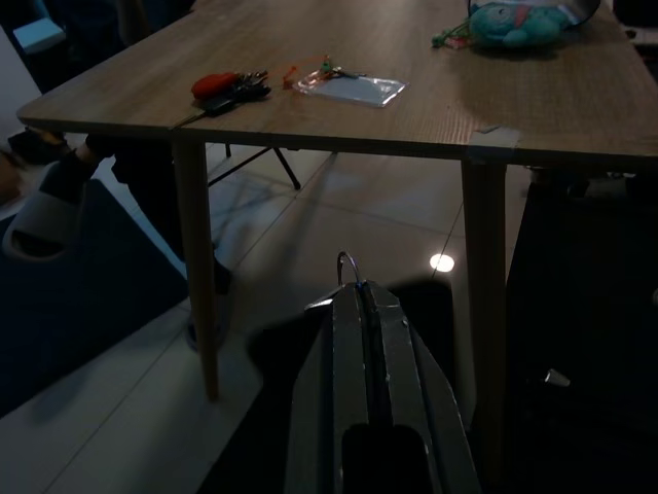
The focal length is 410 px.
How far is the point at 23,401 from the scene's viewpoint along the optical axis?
102.0 centimetres

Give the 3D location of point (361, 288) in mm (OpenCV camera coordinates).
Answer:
(7, 9, 96)

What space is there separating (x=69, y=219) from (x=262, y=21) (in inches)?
22.32

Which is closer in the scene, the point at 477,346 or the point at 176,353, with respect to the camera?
the point at 477,346

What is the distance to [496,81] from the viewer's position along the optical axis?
0.399 metres

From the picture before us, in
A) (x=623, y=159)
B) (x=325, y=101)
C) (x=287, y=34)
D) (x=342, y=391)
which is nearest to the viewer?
(x=342, y=391)

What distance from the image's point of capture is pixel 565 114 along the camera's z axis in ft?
1.134

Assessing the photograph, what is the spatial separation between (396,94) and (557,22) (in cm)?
19.7

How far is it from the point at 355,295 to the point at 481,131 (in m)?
0.293

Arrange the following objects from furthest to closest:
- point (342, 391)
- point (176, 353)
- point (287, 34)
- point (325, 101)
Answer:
point (176, 353), point (287, 34), point (325, 101), point (342, 391)

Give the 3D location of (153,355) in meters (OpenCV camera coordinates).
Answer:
(-0.472, 0.281, 1.084)

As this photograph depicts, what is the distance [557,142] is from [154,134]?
366mm

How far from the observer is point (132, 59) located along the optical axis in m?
0.586

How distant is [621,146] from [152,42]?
2.113 ft

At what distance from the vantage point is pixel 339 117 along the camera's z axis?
380 mm

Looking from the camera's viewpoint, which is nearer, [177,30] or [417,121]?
[417,121]

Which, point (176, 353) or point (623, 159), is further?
point (176, 353)

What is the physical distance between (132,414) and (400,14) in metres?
1.005

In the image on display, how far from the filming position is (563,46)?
1.457ft

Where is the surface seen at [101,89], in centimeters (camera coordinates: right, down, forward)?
(-29.0, -20.1, 50.9)

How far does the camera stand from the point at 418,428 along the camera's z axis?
0.215 feet

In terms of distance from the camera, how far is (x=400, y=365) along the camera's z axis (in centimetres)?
7.5

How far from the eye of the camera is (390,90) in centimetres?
41.1
